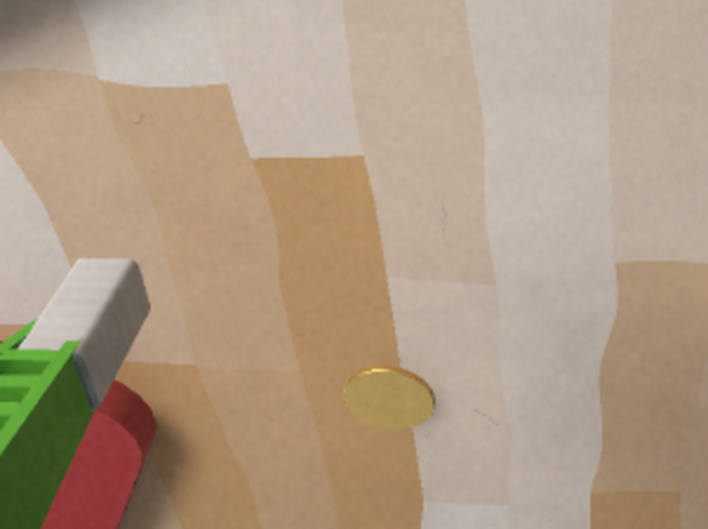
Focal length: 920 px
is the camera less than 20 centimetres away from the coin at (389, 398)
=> no
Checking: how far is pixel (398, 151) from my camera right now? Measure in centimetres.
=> 20.8 centimetres
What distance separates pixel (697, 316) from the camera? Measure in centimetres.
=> 22.4 centimetres
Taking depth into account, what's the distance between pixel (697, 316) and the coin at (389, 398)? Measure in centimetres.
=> 8.9 centimetres
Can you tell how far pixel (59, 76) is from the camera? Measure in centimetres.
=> 21.2 centimetres
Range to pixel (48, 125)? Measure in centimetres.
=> 22.3 centimetres
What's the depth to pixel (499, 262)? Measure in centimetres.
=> 22.5 centimetres
